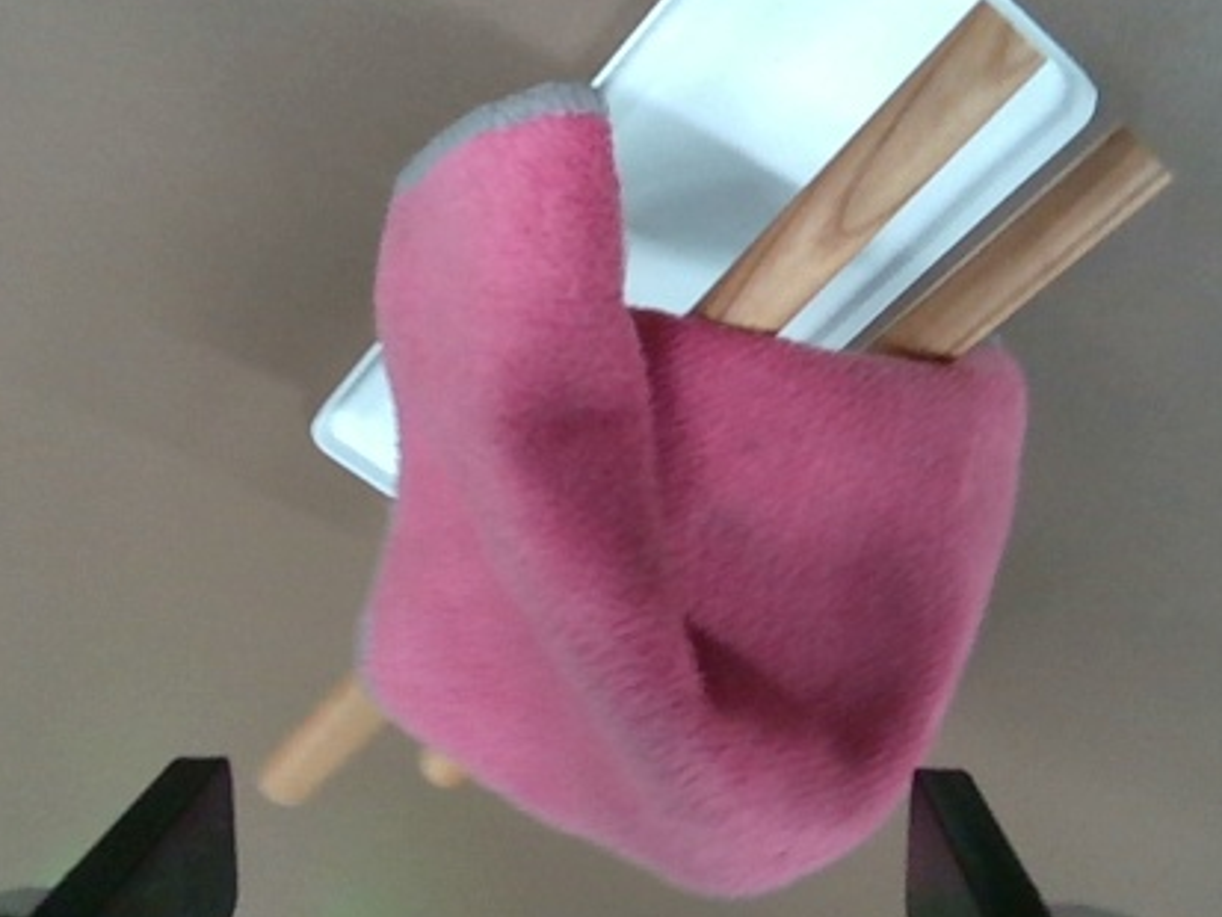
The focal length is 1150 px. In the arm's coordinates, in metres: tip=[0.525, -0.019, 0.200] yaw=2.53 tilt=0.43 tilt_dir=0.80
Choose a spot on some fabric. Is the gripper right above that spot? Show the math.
Fabric: at (690, 560)
Spot straight below the gripper: (589, 717)
Gap right in the picture ≈ 0.016 m
Gap up in the picture ≈ 0.012 m
Picture right, in the arm's axes = (cos(yaw), sin(yaw)) = (cos(2.53), sin(2.53)) = (-0.819, 0.574)
Picture up, in the arm's axes = (-sin(yaw), cos(yaw)) = (-0.574, -0.819)
Move = gap right × picture right + gap up × picture up = 0.016 × (-0.819, 0.574) + 0.012 × (-0.574, -0.819) = (-0.020, -0.001) m
New position = tip + move = (0.525, -0.019) + (-0.020, -0.001) = (0.505, -0.020) m
Distance to move = √((-0.020)² + (-0.001)²) = 0.02002 m
Lined up (within 0.02 m)? 0.02002 ≥ 0.02, so no
